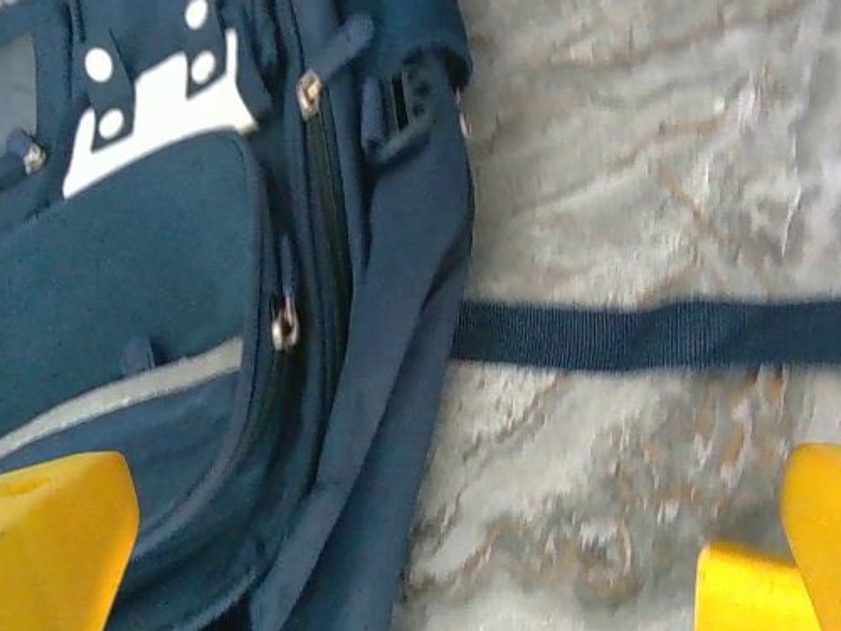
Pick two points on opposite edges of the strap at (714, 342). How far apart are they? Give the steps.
Actual span: about 2.2 cm
Endpoints: (713, 300), (716, 369)
Span in pixels = sqrt((716 - 713)^2 + (369 - 300)^2) = 69 px
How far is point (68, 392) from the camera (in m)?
0.23
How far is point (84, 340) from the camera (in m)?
0.24
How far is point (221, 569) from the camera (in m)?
0.19
